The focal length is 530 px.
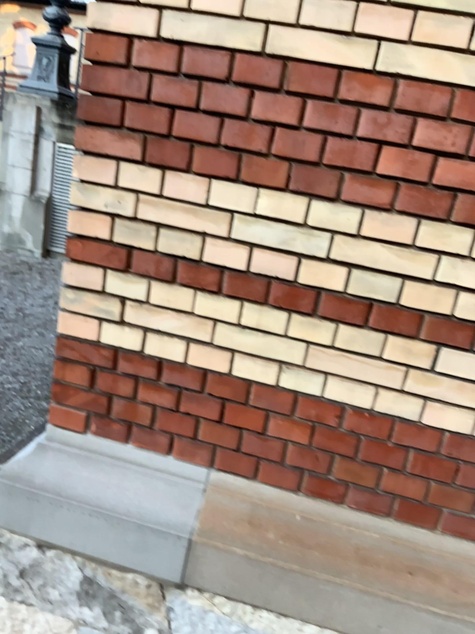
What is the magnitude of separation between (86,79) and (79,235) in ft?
1.27

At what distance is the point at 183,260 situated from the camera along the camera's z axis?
136 centimetres

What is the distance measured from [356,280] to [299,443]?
1.53ft

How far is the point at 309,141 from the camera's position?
1231 millimetres

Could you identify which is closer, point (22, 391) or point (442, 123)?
point (442, 123)

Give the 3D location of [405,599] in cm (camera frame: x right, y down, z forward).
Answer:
(43, 74, 136)

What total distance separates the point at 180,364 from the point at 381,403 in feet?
1.75

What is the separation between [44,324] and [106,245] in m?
3.71

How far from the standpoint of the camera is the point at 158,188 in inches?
52.4

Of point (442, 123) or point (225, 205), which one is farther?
point (225, 205)

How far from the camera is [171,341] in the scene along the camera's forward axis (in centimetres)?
142

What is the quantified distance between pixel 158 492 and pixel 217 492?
16 cm

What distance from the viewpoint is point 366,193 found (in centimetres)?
123

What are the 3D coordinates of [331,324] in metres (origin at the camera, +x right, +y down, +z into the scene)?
(0.24, 0.04, 1.32)

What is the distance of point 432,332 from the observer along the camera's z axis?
128cm

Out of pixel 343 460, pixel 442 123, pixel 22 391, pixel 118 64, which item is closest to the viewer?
pixel 442 123

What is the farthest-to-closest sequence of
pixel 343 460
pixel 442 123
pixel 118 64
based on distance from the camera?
pixel 343 460
pixel 118 64
pixel 442 123

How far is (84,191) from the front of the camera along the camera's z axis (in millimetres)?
1378

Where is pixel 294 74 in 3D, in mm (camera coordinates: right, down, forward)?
(131, -535, 1204)

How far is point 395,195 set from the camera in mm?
1224

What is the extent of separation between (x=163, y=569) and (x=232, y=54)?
1348 mm

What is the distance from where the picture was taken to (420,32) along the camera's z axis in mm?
1138

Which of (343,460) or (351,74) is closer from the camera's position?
(351,74)
